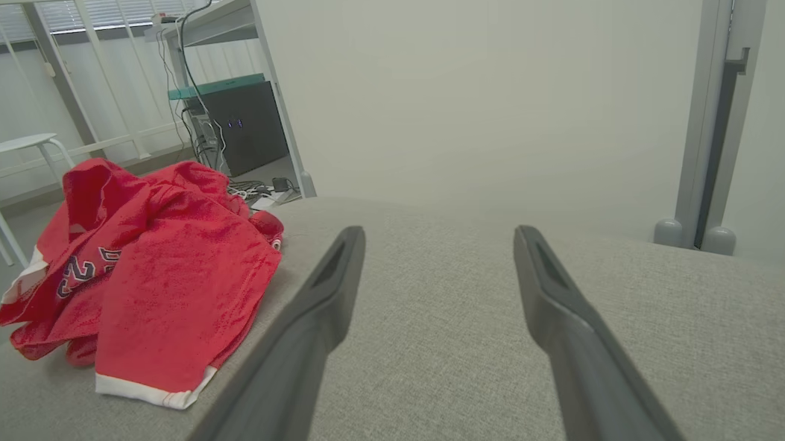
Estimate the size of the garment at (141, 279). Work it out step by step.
Actual size: about 17.7 cm
Endpoints: (96, 376), (197, 163)
Apparent size = sqrt((197 - 96)^2 + (376 - 163)^2) = 236 px
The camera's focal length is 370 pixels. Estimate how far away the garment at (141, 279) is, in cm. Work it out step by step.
Depth = focal length * actual size / apparent size = 370 * 17.7 / 236 = 27.8 cm
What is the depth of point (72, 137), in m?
2.21
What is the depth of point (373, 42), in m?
0.78
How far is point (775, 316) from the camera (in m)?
0.23
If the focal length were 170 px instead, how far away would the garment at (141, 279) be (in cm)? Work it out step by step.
Depth = focal length * actual size / apparent size = 170 * 17.7 / 236 = 12.8 cm
